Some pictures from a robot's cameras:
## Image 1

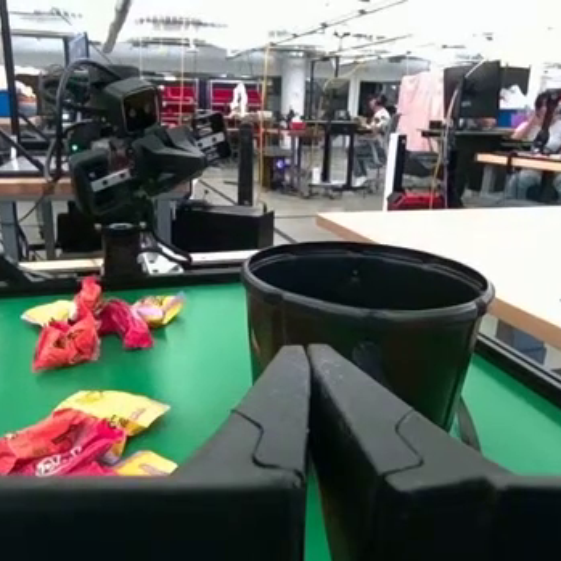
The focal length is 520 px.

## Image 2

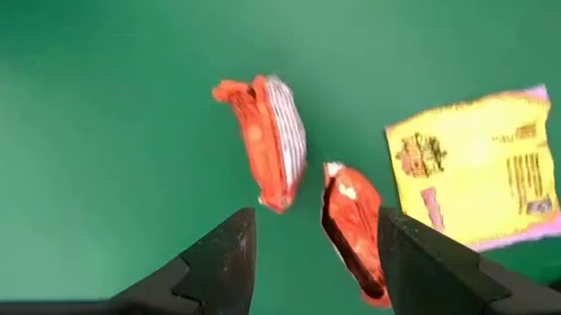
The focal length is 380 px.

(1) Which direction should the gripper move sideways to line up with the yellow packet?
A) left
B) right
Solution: B
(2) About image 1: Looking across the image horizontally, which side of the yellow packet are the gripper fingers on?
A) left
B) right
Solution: B
